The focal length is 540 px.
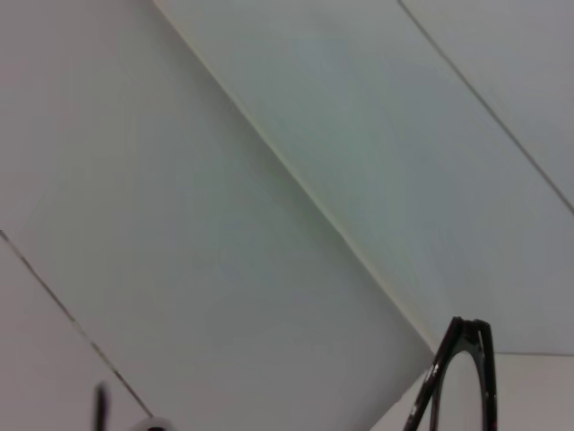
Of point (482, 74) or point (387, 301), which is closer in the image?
point (482, 74)

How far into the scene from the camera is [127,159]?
71.8 cm

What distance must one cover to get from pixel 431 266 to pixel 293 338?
0.711 feet

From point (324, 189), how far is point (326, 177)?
0.03 meters

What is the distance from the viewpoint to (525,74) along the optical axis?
39.2 cm

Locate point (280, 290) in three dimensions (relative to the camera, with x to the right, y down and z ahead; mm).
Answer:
(-18, 103, 755)

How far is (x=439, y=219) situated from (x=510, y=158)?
146 mm

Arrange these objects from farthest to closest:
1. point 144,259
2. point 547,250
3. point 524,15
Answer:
1. point 144,259
2. point 547,250
3. point 524,15

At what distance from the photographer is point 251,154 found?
769 mm

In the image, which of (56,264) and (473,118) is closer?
(473,118)

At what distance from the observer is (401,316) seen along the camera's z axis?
0.80 metres

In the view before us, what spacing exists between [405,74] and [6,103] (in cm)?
49.9

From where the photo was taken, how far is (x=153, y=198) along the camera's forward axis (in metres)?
0.72

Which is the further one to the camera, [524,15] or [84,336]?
[84,336]

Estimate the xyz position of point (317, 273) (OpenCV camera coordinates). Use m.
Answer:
(0.035, 0.081, 0.774)

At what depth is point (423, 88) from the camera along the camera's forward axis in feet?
1.57

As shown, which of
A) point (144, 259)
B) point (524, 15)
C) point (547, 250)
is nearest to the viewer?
point (524, 15)

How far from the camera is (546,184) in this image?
45.3 cm

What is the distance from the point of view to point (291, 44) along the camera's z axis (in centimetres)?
58.3

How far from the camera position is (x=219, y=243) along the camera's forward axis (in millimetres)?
739

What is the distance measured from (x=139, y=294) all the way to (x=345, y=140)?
12.83 inches

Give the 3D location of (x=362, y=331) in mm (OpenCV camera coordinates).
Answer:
(100, 165, 783)
